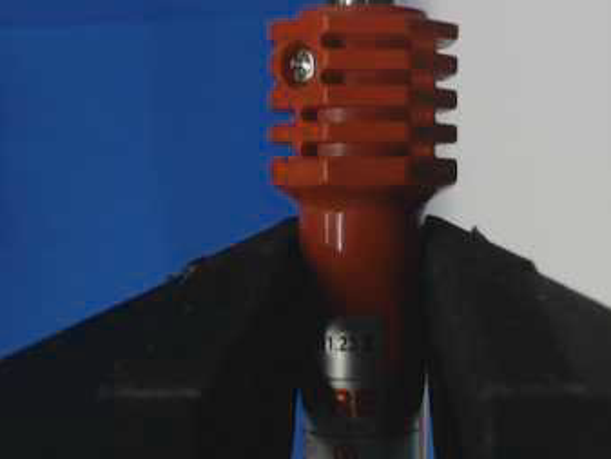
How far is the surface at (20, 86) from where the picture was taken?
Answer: 11.9 inches.
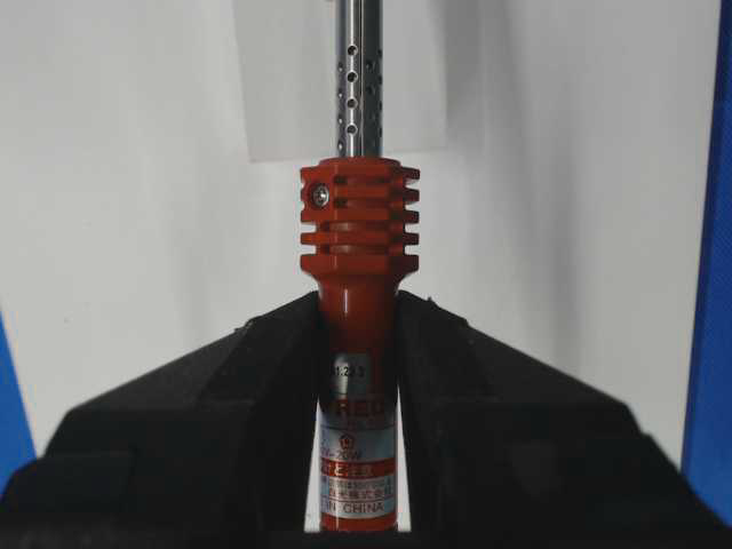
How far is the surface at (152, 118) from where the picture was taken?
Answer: 8.6 inches.
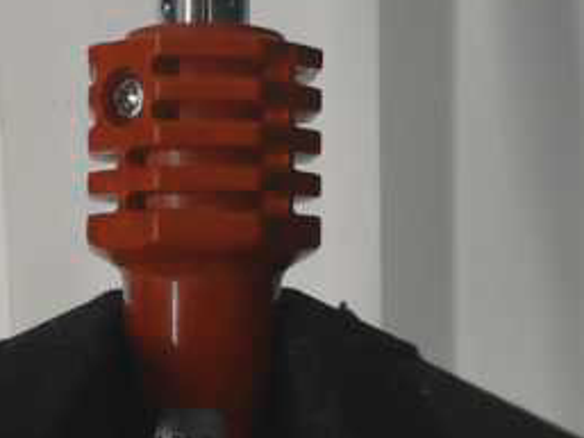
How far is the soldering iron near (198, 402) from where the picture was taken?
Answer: 5.7 inches.
